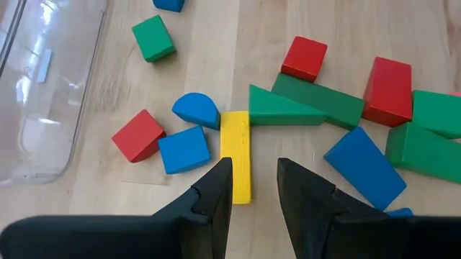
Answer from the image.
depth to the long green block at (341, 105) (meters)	0.186
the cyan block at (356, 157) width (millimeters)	32
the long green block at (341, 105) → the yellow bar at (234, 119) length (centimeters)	8.7
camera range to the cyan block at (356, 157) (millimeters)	172
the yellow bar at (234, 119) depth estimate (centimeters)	19.2
